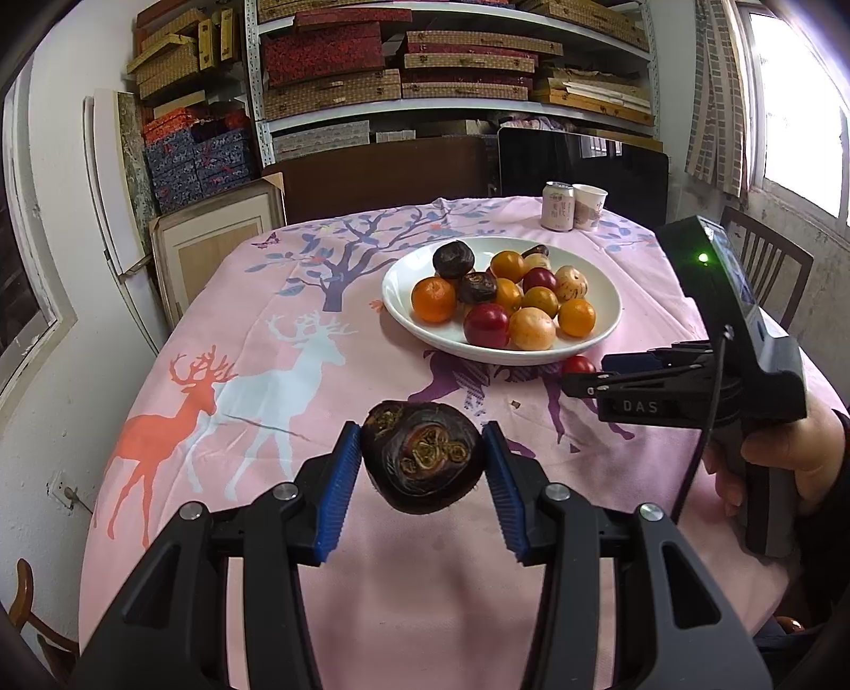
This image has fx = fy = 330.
the on-screen vertical direction for getting the paper cup to the red fruit at column 485, row 324 is down
The dark purple fruit at column 423, row 451 is placed, relative to the paper cup, to the left in this shot.
The vertical direction in the picture that takes the dark purple fruit at column 423, row 451 to the red fruit at column 485, row 324 is up.
